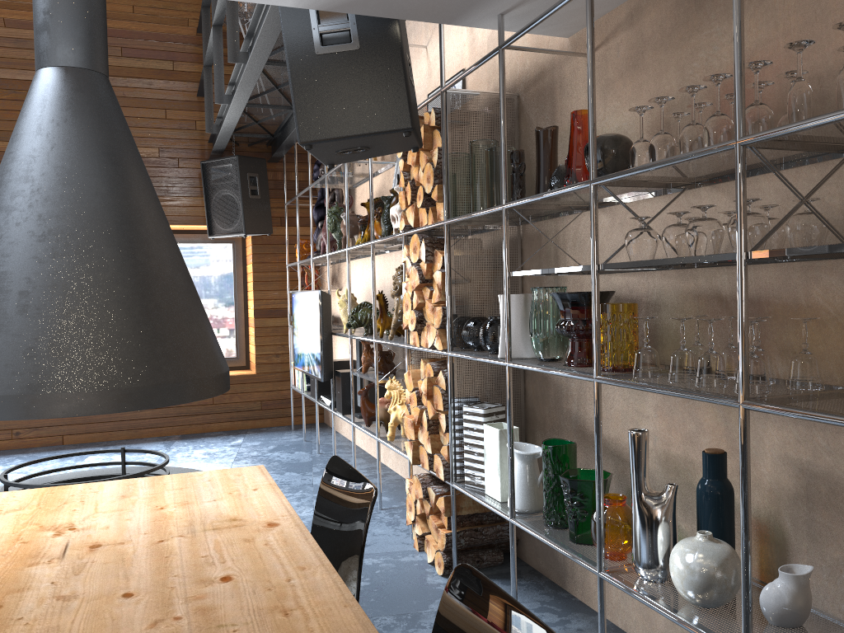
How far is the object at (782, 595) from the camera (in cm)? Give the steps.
Edge pixels: (786, 564), (786, 627)
Physical size ≈ 15.4 cm
Apparent size = 627 - 564 = 63 px
Focal length ≈ 730 px
Depth = focal length · physical size / apparent size = 730 · 15.4 / 63 = 178.4 cm
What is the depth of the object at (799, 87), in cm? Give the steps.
Edge pixels: (799, 40), (799, 121)
Physical size ≈ 17.3 cm
Apparent size = 121 - 40 = 81 px
Depth = focal length · physical size / apparent size = 730 · 17.3 / 81 = 155.9 cm
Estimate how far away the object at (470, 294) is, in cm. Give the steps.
Edge pixels: (433, 295), (511, 295)
Physical size ≈ 35.1 cm
Apparent size = 511 - 433 = 78 px
Depth = focal length · physical size / apparent size = 730 · 35.1 / 78 = 328.5 cm
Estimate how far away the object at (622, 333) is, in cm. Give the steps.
Edge pixels: (619, 303), (619, 372)
Physical size ≈ 21.0 cm
Apparent size = 372 - 303 = 69 px
Depth = focal length · physical size / apparent size = 730 · 21.0 / 69 = 222.2 cm
